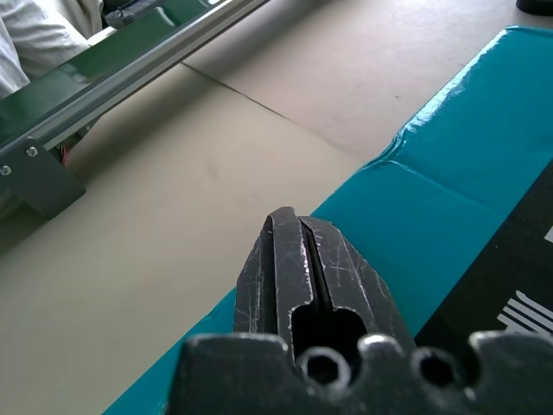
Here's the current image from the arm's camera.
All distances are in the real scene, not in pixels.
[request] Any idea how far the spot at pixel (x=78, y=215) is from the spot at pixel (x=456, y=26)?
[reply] 33.1 centimeters.
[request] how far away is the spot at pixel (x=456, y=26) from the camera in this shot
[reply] 27.5 centimeters.
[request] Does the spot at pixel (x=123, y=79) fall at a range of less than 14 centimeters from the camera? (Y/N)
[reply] N.
